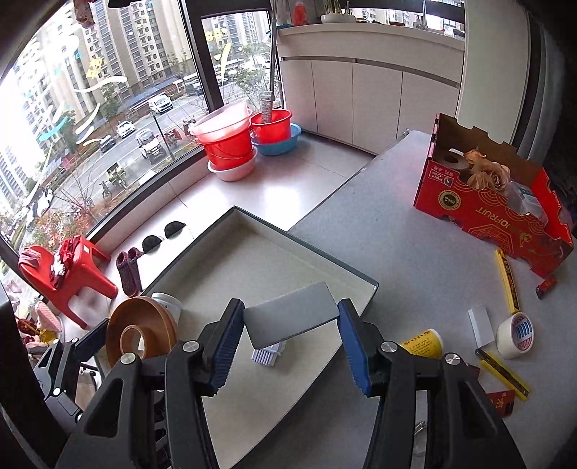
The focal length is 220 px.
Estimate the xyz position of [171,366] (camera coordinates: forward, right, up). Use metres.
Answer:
(0.061, -0.041, -0.042)

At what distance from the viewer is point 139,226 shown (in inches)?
47.45

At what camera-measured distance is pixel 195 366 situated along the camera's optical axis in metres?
0.07

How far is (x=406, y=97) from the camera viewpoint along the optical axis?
79.3 cm

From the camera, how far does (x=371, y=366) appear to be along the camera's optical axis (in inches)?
2.69

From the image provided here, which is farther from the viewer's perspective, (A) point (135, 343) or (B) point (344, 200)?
(B) point (344, 200)

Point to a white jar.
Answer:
(168, 303)

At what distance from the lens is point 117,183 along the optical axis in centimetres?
108.3

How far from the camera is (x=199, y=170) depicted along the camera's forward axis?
134.6 cm

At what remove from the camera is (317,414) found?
0.534 feet

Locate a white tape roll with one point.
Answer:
(516, 336)

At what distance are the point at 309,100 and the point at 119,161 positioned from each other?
4.289 ft

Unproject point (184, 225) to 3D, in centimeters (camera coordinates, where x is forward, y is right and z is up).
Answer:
(85.4, -44.9, 8.8)

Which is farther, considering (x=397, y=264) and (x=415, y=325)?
(x=397, y=264)

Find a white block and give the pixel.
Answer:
(481, 325)

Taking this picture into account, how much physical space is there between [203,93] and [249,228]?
1.36 metres

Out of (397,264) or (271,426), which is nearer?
(271,426)

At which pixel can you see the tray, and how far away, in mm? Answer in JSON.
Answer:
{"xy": [260, 245], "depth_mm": 284}

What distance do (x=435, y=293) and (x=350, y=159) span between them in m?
1.24

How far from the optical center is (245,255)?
10.92 inches

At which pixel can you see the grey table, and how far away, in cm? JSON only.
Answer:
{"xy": [415, 231], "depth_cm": 27.0}

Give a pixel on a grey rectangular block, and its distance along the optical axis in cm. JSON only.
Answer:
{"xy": [292, 318], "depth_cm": 11.4}

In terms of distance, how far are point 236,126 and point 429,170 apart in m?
1.08
